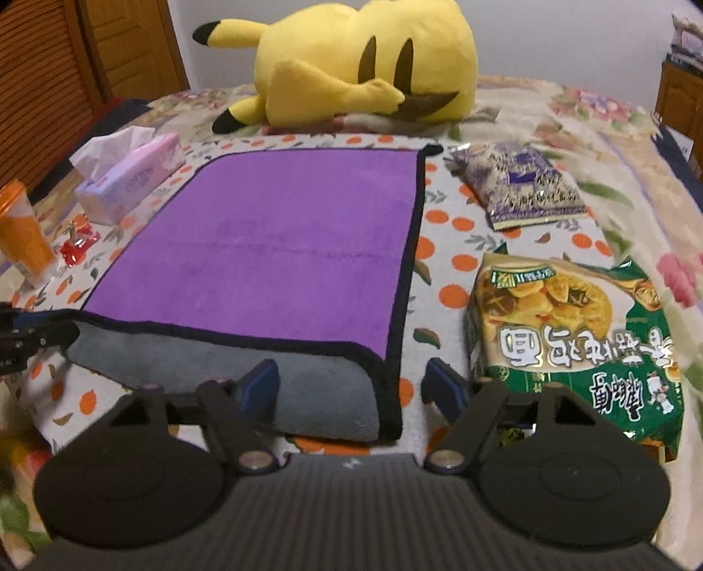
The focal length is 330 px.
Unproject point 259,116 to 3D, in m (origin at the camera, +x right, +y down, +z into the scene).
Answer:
(-0.186, -0.346, 0.565)

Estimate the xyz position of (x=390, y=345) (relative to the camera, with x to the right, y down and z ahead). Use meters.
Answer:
(0.023, 0.033, 0.193)

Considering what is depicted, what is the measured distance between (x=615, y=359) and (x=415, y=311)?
0.131 meters

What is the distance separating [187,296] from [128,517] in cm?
22.6

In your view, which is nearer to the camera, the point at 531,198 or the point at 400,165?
the point at 531,198

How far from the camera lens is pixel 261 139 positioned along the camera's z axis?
44.8 centimetres

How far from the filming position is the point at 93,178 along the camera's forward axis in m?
0.310

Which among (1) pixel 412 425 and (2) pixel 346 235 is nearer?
(1) pixel 412 425

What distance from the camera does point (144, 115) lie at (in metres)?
0.679

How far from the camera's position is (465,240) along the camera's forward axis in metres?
0.254

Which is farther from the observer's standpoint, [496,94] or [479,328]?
[496,94]

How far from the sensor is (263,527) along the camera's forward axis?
0.038 metres

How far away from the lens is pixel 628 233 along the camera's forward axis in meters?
0.257

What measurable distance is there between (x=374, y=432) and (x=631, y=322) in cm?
16.4

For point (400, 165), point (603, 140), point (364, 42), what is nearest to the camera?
point (400, 165)

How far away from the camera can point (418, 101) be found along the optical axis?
1.367ft

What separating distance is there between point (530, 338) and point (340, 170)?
0.270 m

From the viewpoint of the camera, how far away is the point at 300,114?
1.444 feet

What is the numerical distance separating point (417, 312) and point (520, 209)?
0.148 meters

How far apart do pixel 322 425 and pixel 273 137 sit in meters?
0.434

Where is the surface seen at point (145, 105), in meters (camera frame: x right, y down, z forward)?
(-0.625, -0.554, 0.715)

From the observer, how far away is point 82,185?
1.050 feet

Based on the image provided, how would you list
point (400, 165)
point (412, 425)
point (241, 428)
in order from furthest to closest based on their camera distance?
point (400, 165) > point (412, 425) > point (241, 428)
